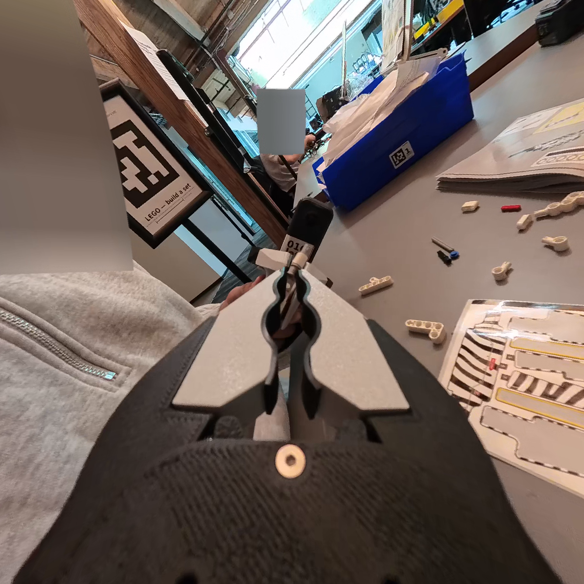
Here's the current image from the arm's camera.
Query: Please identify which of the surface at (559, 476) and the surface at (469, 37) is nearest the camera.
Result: the surface at (559, 476)
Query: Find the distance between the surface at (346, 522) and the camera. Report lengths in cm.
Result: ~4.2 centimeters
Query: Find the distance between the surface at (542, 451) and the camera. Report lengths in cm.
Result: ~12.1 centimeters
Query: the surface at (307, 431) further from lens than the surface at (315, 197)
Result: nope
